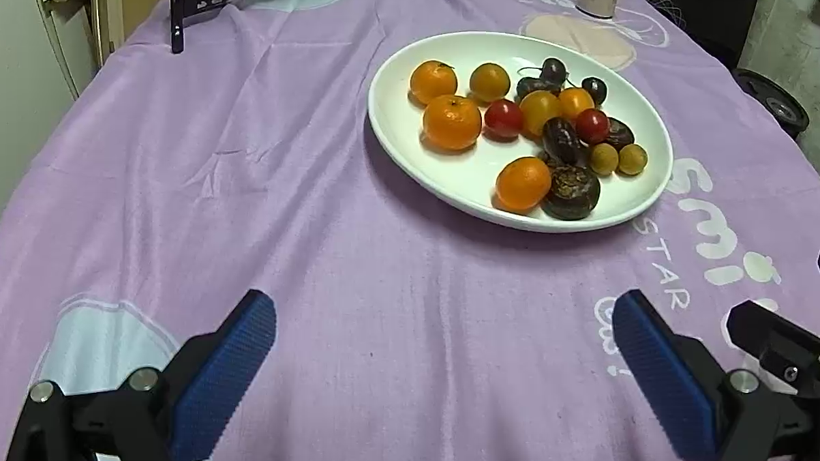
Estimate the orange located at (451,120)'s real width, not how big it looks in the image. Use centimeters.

4.4 centimeters.

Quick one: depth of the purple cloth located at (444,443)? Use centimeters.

17.4 centimeters.

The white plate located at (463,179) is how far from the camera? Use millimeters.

303 millimeters.

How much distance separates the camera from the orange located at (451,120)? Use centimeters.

30.5 centimeters.

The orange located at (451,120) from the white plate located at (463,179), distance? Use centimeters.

4.4 centimeters.

